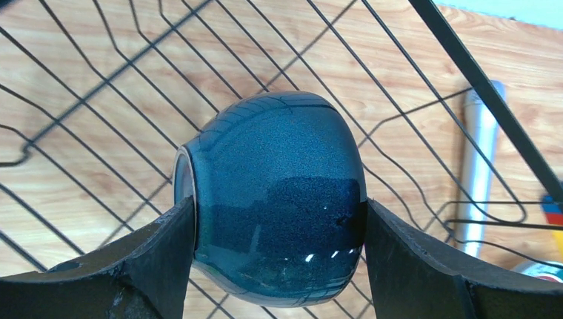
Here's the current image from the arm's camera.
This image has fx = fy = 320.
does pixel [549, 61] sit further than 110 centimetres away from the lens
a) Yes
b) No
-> b)
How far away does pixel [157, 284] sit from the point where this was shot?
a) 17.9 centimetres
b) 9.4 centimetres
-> b)
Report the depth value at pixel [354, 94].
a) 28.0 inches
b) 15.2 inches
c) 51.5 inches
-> b)
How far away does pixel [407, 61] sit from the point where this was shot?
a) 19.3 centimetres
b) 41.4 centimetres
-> b)
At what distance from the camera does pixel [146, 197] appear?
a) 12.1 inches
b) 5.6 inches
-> a)
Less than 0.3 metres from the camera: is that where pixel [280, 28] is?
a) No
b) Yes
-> a)
